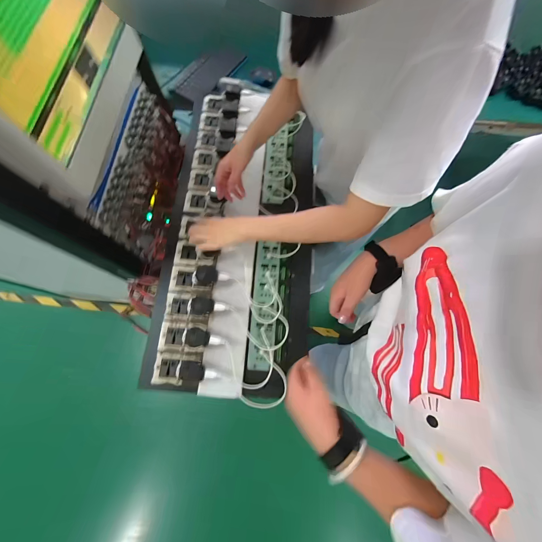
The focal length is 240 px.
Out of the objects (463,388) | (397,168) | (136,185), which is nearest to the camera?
(463,388)

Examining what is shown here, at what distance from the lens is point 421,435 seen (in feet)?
0.801

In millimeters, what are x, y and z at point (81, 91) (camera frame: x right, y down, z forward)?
(-366, -348, 472)

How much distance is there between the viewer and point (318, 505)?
1.684 meters

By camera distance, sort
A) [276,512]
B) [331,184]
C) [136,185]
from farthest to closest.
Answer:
[276,512] > [136,185] > [331,184]

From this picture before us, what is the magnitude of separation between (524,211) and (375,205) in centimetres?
17.0

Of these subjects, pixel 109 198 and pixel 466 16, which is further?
pixel 109 198

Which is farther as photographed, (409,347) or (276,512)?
(276,512)

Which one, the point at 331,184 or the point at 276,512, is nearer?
the point at 331,184

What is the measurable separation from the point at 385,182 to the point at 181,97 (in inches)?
33.17

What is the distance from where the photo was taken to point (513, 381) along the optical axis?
7.01 inches

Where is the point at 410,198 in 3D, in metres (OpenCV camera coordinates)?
(0.203, -0.105, 0.354)

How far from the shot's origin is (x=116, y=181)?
626mm

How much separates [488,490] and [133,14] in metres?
1.150

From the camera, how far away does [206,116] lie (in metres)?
0.754

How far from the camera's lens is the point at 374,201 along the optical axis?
359 millimetres

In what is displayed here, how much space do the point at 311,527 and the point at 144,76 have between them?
2471 mm

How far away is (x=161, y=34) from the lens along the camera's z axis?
73.2cm

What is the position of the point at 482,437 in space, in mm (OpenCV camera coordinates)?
(162, 128, 187)

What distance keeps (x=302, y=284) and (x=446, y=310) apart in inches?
26.37

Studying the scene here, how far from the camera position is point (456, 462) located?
0.204 m

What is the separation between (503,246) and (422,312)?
0.107 meters

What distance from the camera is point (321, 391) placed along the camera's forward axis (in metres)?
0.399
